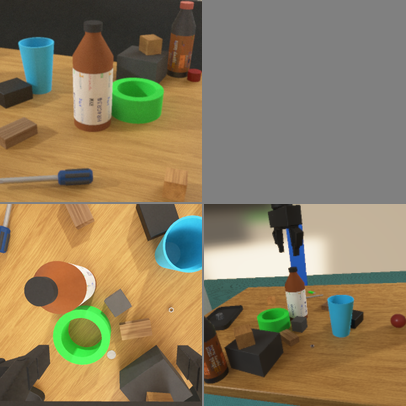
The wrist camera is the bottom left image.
Left or right of the claw is the bottle at pixel 65,287? Use a full sentence.
In this image, the bottle at pixel 65,287 sits on the gripper's left.
In this wrist-cam shot, is the block at pixel 135,329 on the left or the right side of the fingers? Use a full sentence.
From the hand's current position, the block at pixel 135,329 is to the right.
Are the gripper fingertips closer than 0.5 meters to the roll of tape at pixel 75,349? Yes or no?
yes
Which way should the end effector shift to line up with the nut at pixel 172,309, left or right? Use a full sentence.
To bring the tool in line with the nut at pixel 172,309, nudge it right.
the box at pixel 152,378 or the coin at pixel 111,354 closer to fingers
Use a full sentence.
Of the box at pixel 152,378 and the coin at pixel 111,354, the one the claw is nearest to is the box.
What is the distance that the fingertips are from the cube at pixel 118,303? Use a full sentence.
Distance from the claw tips to the cube at pixel 118,303 is estimated at 0.205 meters.
Measured only along the gripper's pointing direction, how far away from the fingertips is the bottle at pixel 65,287? Use a full sentence.
Projected onto the approach axis, the distance from the fingertips to the bottle at pixel 65,287 comes to 0.086 meters.
